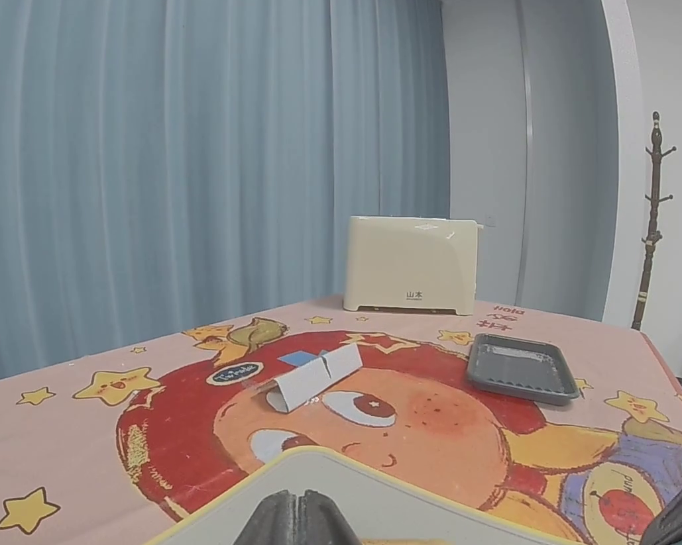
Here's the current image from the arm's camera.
Query: The spot at column 85, row 527 and the spot at column 250, row 349: distance? [metres] Answer in a sentence.
Result: The distance separating the spot at column 85, row 527 and the spot at column 250, row 349 is roughly 0.273 metres.
Query: What's the distance from my viewpoint to the spot at column 85, row 527? [metres] Answer in a sentence.
Result: The depth at the spot at column 85, row 527 is 0.112 metres.
Query: What's the depth to the spot at column 250, row 349? [metres] Answer in a sentence.
Result: Seen from the camera, the spot at column 250, row 349 lies at a depth of 0.382 metres.
